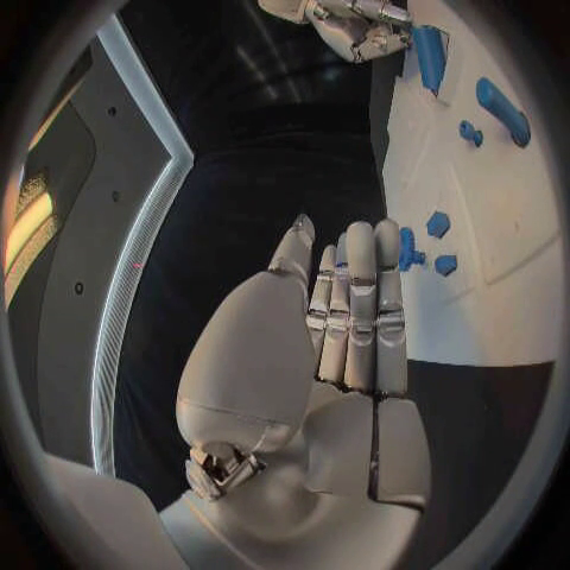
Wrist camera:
As far as I can tell, the point at (412, 226) is 198 millimeters from the camera.
Between the point at (282, 154) and the point at (196, 156), the lens is nearest to the point at (282, 154).
The point at (162, 369) has a depth from the camera of 818 millimeters.
Ranking the point at (149, 363) and the point at (410, 246) by depth, the farther comes out as the point at (149, 363).
The point at (216, 173) lies at roughly 1161 millimeters from the camera.
